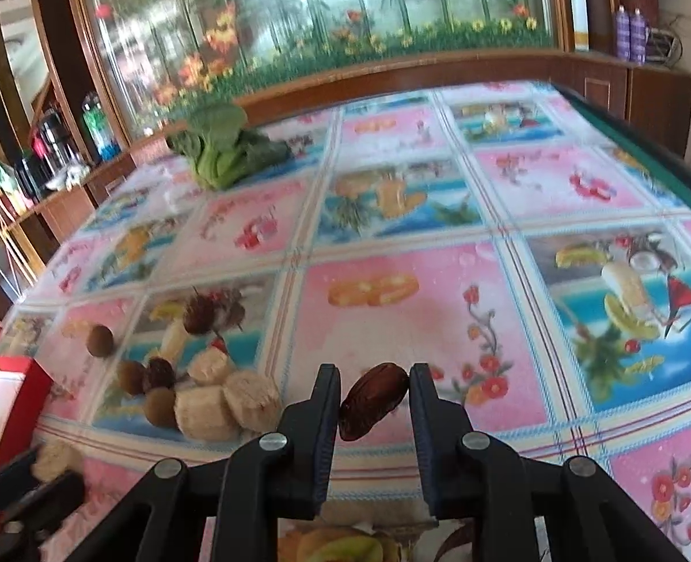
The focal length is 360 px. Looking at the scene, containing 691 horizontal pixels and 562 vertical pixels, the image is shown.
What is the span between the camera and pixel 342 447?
0.140 metres

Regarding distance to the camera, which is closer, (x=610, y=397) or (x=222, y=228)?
(x=610, y=397)

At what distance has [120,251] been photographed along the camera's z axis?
1.170 ft

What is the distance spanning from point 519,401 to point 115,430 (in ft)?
0.737

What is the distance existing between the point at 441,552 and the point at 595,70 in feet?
4.636

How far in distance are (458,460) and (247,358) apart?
0.473 feet

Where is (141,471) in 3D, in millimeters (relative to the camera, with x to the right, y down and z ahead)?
(-111, 101, 148)

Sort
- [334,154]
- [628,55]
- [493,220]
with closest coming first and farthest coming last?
[493,220] < [334,154] < [628,55]

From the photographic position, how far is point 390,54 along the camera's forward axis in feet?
3.376

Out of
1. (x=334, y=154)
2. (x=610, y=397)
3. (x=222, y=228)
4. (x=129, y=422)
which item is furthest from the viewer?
(x=334, y=154)

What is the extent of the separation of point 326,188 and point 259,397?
22.5cm

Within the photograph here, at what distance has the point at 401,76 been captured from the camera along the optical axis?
102.3 cm

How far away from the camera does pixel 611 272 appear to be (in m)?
0.167

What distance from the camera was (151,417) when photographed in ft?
0.521

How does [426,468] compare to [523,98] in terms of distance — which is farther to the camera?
[523,98]

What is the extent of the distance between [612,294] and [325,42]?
1243mm

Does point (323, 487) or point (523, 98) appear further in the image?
point (523, 98)

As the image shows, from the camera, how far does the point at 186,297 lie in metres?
0.251

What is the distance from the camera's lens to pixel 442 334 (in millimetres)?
172

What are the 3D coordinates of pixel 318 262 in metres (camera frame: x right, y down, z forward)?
(-0.019, -0.012, 0.240)

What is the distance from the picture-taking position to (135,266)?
12.49 inches

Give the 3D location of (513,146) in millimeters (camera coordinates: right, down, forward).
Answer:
(168, -137, 312)

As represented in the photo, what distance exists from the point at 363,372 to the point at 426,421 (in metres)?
0.082
